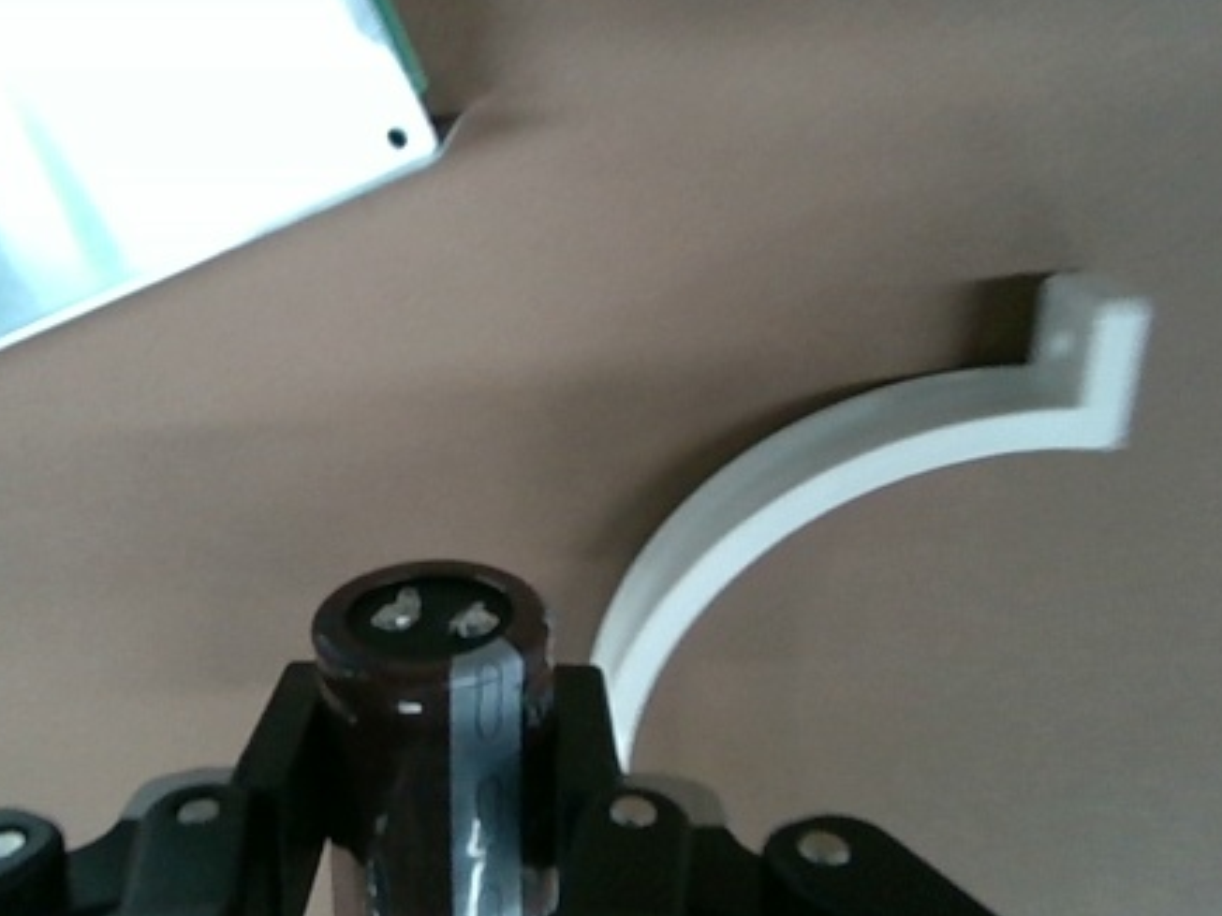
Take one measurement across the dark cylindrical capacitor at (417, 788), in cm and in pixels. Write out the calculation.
Real size ≈ 2.3 cm
Opposite edges: (337, 789), (522, 787)
Apparent size = sqrt((522 - 337)^2 + (789 - 787)^2) = 185 px
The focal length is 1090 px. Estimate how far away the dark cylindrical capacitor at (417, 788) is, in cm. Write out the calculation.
Depth = focal length * real size / apparent size = 1090 * 2.3 / 185 = 13.6 cm
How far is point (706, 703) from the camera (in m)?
0.237
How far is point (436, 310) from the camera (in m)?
0.207
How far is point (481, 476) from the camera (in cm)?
21.9
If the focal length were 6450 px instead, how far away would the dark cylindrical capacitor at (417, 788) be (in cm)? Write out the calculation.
Depth = focal length * real size / apparent size = 6450 * 2.3 / 185 = 80.2 cm
